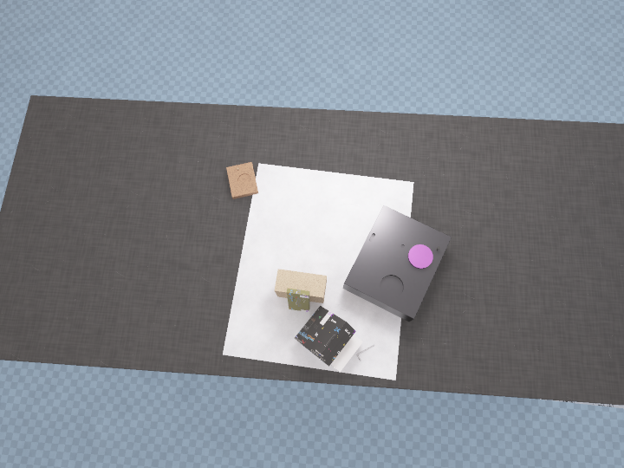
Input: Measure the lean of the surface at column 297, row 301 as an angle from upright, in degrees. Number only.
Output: 10
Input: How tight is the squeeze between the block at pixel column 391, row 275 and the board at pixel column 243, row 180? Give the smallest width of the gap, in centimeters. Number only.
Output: 26
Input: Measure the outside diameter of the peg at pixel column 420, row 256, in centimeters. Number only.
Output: 5
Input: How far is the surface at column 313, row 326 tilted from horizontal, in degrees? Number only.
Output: 46
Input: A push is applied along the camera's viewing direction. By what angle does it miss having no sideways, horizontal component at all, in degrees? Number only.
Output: 16
